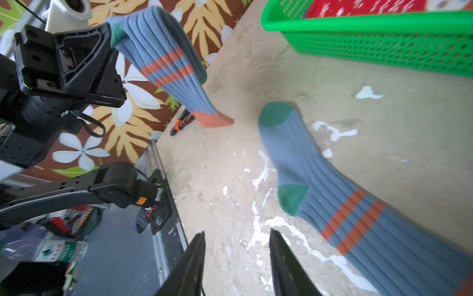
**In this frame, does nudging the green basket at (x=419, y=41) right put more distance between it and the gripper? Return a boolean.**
True

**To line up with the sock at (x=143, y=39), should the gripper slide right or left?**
Left

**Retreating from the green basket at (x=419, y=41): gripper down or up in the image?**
Down

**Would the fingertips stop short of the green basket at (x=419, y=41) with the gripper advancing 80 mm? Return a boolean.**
True

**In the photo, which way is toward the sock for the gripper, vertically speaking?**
Up

